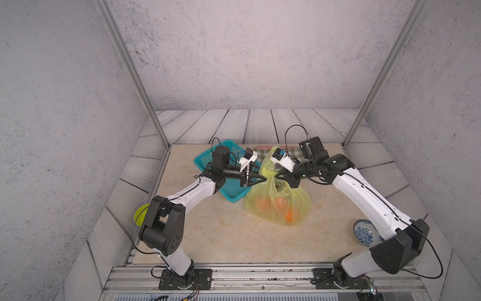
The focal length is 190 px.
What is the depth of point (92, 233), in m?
0.667
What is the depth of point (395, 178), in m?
0.863
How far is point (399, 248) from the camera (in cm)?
39.7
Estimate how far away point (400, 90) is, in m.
0.829
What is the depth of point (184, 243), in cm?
84.8
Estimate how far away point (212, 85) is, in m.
0.972
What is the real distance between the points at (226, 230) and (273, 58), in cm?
82.6
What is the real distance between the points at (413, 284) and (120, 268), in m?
1.191
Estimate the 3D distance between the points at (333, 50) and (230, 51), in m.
0.463
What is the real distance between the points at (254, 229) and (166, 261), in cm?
43.0
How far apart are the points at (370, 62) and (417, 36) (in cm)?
17.3
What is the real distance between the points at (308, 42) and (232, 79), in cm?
38.0
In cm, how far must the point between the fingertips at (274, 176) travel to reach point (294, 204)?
14.9
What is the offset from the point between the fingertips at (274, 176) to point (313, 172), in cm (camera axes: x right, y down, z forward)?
10.2, -2.8, -14.1
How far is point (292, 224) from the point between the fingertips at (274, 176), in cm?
26.7
